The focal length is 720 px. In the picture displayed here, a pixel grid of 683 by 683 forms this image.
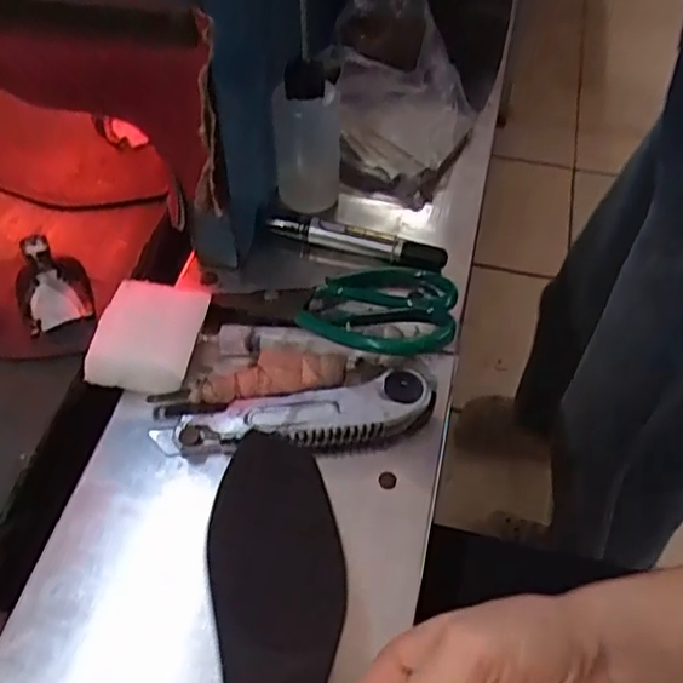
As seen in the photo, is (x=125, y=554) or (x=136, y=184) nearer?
(x=125, y=554)

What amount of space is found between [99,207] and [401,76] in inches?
10.20

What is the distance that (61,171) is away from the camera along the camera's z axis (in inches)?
24.29

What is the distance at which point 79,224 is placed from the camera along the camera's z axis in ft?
1.836

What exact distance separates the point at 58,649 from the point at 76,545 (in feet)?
0.176

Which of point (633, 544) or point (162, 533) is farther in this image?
point (633, 544)

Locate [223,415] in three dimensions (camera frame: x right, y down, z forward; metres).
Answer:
(-0.069, 0.044, 0.419)

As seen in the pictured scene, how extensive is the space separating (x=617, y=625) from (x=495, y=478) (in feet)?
3.310

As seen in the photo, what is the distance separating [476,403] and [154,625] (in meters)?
0.994

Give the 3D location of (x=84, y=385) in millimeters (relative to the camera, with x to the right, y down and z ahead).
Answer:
(-158, 27, 439)

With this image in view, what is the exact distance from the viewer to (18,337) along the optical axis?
1.615ft

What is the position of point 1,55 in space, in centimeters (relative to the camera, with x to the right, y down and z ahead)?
(-18.9, -16.0, 39.9)

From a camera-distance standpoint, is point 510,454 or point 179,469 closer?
point 179,469

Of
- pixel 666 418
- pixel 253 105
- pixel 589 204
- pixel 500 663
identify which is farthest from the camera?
pixel 589 204

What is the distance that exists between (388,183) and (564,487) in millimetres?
577

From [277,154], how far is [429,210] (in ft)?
0.408

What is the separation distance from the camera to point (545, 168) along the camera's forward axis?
180.7 centimetres

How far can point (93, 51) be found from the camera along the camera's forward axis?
376 mm

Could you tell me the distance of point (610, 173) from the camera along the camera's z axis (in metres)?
1.972

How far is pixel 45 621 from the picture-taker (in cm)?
36.2

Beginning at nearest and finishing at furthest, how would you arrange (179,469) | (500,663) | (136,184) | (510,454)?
(500,663) < (179,469) < (136,184) < (510,454)

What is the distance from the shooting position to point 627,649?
0.284m

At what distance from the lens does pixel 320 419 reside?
0.413m
